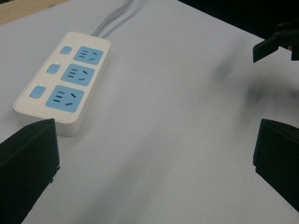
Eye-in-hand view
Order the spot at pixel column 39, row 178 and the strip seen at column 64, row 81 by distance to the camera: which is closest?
spot at pixel column 39, row 178

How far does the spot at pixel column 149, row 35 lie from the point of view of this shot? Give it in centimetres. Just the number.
39.9

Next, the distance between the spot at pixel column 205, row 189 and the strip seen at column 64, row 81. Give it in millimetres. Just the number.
209

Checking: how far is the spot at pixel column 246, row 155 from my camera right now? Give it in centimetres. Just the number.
27.6

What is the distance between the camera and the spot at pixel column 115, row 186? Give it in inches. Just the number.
8.3

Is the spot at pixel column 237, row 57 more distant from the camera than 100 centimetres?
no

